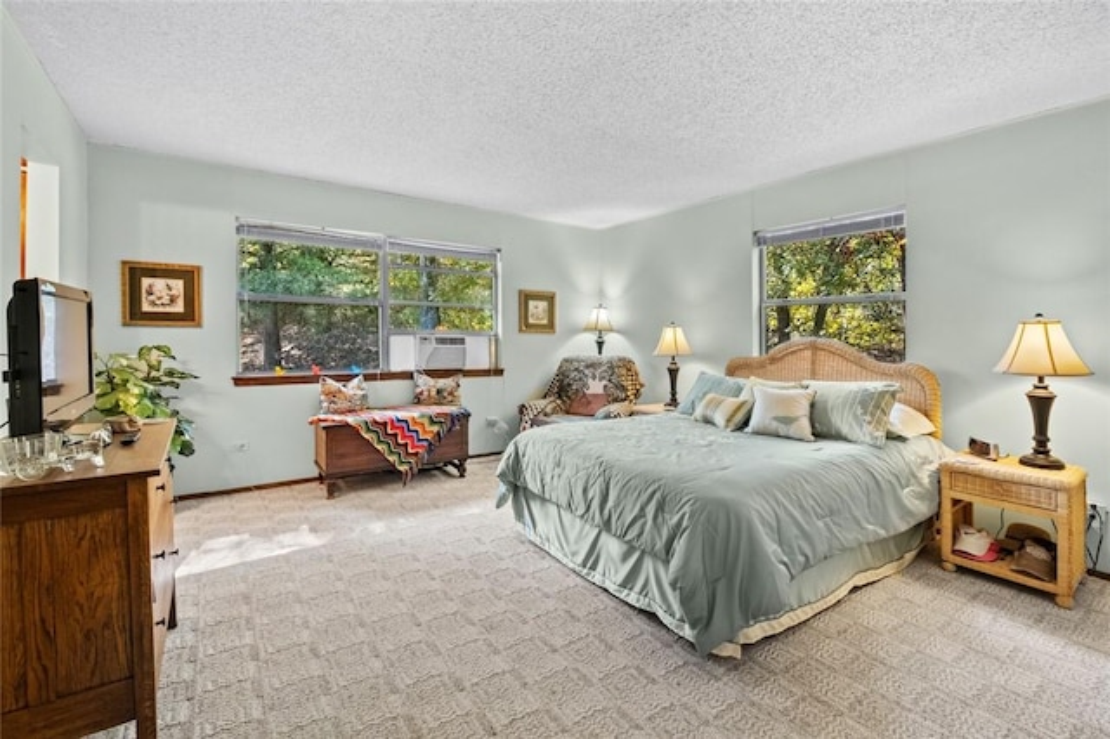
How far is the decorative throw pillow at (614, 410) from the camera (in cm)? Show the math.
Edge pixels: (595, 412), (634, 409)
Physical span ≈ 34.1 cm
Span in the image = √((634 - 595)² + (412 - 409)²) = 39 px
Focal length ≈ 540 px
Distance = focal length × physical span / span in the image = 540 × 34.1 / 39 = 472.2 cm
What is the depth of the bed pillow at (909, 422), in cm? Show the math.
Edge pixels: (888, 428), (936, 428)
Physical span ≈ 28.8 cm
Span in the image = 936 - 888 = 48 px
Distance = focal length × physical span / span in the image = 540 × 28.8 / 48 = 324.0 cm
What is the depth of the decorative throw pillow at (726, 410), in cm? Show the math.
Edge pixels: (700, 401), (747, 418)
Physical span ≈ 33.4 cm
Span in the image = √((747 - 700)² + (418 - 401)²) = 50 px
Distance = focal length × physical span / span in the image = 540 × 33.4 / 50 = 360.7 cm
